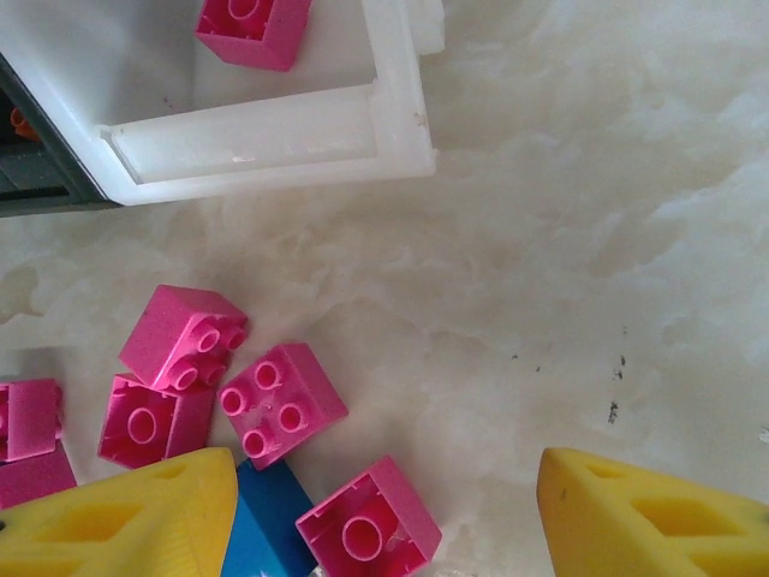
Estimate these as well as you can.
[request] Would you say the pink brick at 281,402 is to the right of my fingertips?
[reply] No.
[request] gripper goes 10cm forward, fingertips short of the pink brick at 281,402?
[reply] No.
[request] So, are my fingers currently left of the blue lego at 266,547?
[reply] No.
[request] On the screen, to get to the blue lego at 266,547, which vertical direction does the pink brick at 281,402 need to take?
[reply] Down.
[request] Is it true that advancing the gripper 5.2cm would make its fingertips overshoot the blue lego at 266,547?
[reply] Yes.
